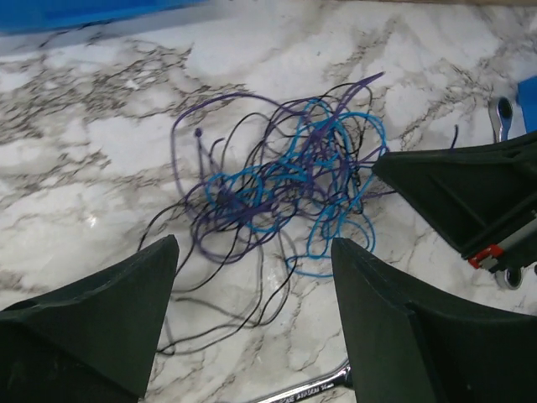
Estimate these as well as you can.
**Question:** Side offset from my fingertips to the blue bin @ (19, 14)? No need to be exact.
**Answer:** Left: 5 inches.

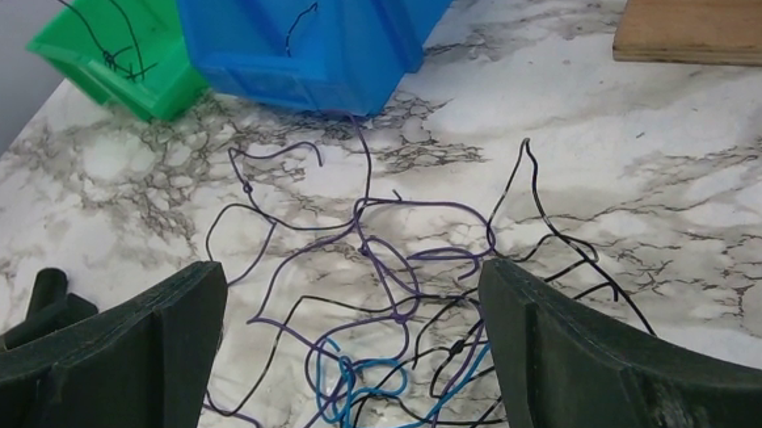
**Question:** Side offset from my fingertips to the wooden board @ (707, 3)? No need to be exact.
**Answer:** Right: 7 inches.

